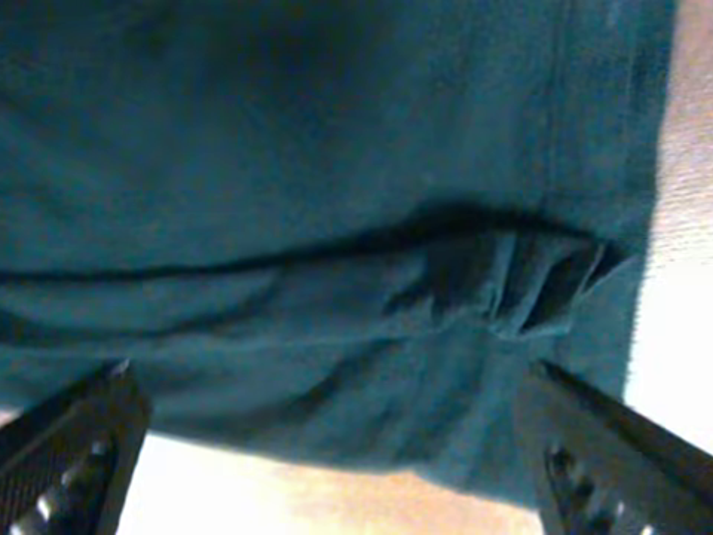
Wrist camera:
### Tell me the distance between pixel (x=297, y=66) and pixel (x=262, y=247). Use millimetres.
76 millimetres.

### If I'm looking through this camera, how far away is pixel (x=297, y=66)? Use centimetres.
18.9 centimetres.

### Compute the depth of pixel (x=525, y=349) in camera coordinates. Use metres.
0.188 metres.

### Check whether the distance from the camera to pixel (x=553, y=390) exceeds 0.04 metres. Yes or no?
Yes.

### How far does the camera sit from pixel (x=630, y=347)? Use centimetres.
17.7 centimetres.

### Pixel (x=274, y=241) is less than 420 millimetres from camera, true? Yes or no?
Yes.

